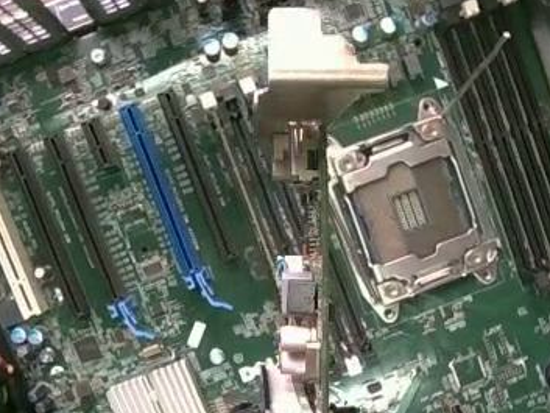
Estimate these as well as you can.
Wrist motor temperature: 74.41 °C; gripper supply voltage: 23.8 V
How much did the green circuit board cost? Can't tell from the photo.
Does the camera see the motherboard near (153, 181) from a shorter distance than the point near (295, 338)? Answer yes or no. no
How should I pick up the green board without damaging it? Hold it by its edges and ground yourself first to avoid static damage.
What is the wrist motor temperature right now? 74.41 °C
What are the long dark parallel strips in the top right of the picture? They are memory slots for RAM modules.
